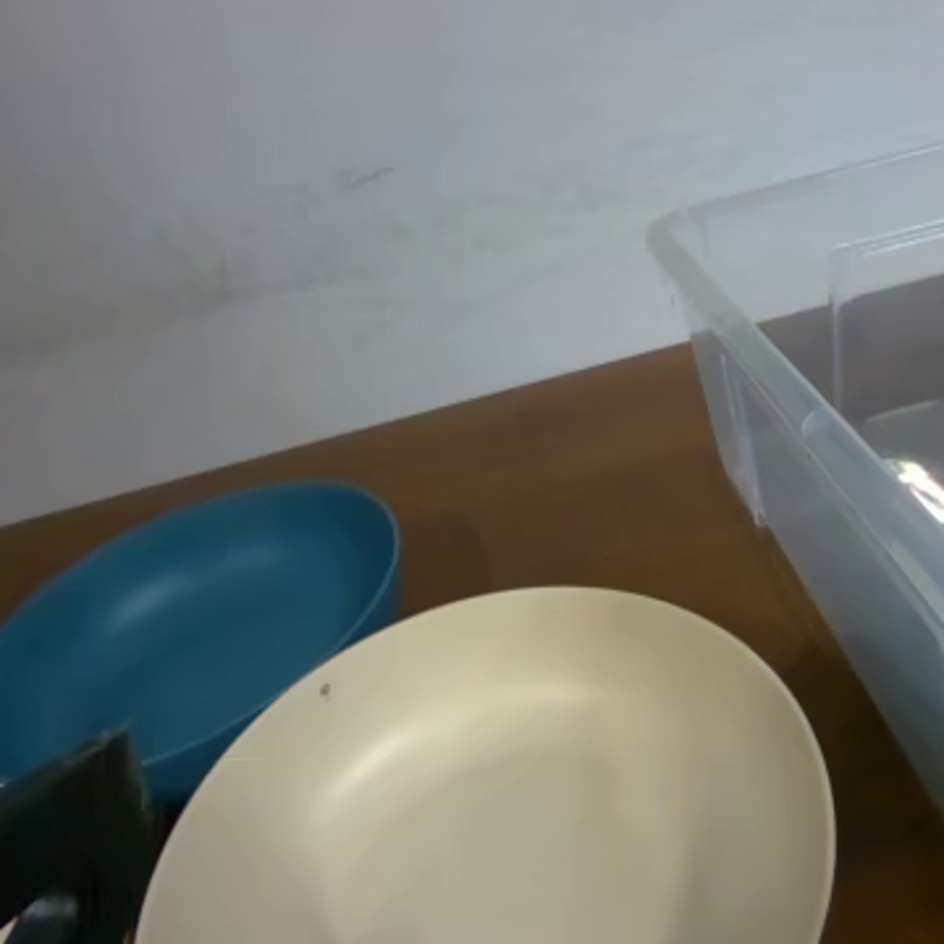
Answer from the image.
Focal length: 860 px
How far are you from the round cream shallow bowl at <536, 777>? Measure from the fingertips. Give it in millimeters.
Roughly 231 millimeters.
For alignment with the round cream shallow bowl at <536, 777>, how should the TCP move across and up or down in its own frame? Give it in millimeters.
10 millimeters to the left, then 166 millimeters down.
